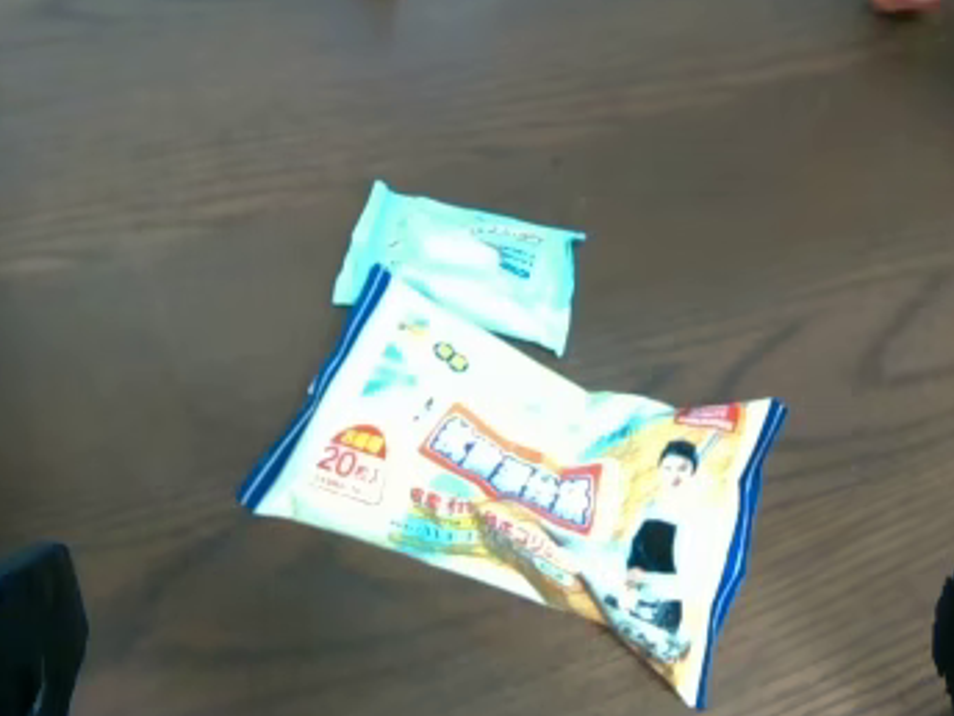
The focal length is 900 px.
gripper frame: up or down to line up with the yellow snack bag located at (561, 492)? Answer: down
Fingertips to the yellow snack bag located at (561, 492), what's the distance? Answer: 0.327 meters
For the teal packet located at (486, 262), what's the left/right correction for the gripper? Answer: left 0.011 meters
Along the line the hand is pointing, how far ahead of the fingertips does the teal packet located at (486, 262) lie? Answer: 0.393 meters
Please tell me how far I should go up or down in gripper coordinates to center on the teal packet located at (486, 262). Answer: down 0.147 meters
